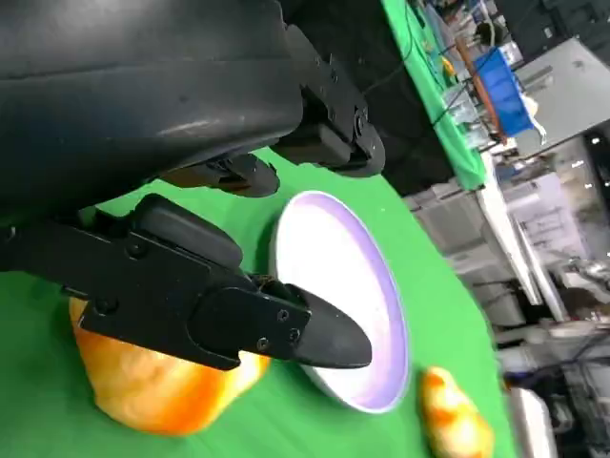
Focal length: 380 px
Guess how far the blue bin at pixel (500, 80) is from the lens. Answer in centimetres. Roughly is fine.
100 cm

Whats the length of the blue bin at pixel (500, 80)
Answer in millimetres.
240 mm

